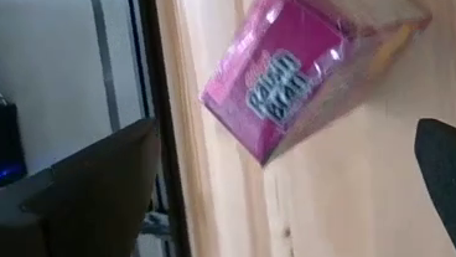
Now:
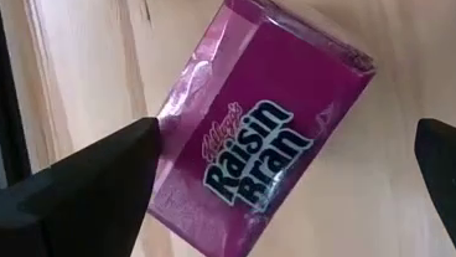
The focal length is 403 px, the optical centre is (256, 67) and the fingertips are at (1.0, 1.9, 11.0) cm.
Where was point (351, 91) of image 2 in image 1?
[339, 50]
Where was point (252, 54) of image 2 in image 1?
[279, 20]
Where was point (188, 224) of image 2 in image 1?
[238, 128]
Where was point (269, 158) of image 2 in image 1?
[285, 90]
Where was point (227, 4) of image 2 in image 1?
out of view
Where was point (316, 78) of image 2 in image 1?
[316, 40]
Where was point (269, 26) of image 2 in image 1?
[288, 6]
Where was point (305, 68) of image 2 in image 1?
[307, 34]
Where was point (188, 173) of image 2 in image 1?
[238, 95]
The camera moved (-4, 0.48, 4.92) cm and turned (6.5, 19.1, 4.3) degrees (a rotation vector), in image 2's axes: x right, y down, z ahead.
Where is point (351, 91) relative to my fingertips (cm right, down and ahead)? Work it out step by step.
Match in image 1: (339, 50)
Lens distortion: small
Without the rotation = (339, 50) rotated by (-6.5, -19.1, -4.3) degrees = (203, 95)
Parallax in x = 203 - 351 = -148 px
Pixels from centre = 203 - 256 = -53 px
Depth = (focal length * move right - pixels from centre * move ahead) / parallax = (403 * (-4) - (-53) * 4.92) / (-148) = (-1612 - (-260.76)) / (-148) = -1351.24 / (-148) = 9.1 cm
Right of the camera = (x - centre x) * depth / focal length = (351 - 256) * 9.1 / 403 = 2.1 cm
Down from the camera = (y - centre y) * depth / focal length = (91 - 67) * 9.1 / 403 = 0.5 cm
Offset = (right, down, depth) - fingertips = (2.1, 0.5, 9.1) - (1.0, 1.9, 11.0) = (1.1, -1.4, -1.9) cm
Would the fingertips close on that exact spot? no
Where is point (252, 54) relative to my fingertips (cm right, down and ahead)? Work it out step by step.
Match in image 1: (279, 20)
Lens distortion: small
Without the rotation = (279, 20) rotated by (-6.5, -19.1, -4.3) degrees = (140, 69)
Parallax in x = 140 - 252 = -112 px
Pixels from centre = 140 - 256 = -116 px
Depth = (focal length * move right - pixels from centre * move ahead) / parallax = (403 * (-4) - (-116) * 4.92) / (-112) = (-1612 - (-570.72)) / (-112) = -1041.28 / (-112) = 9.3 cm
Right of the camera = (x - centre x) * depth / focal length = (252 - 256) * 9.3 / 403 = -0.1 cm
Down from the camera = (y - centre y) * depth / focal length = (54 - 67) * 9.3 / 403 = -0.3 cm
Offset = (right, down, depth) - fingertips = (-0.1, -0.3, 9.3) - (1.0, 1.9, 11.0) = (-1.1, -2.2, -1.7) cm
Would the fingertips close on that exact spot? no
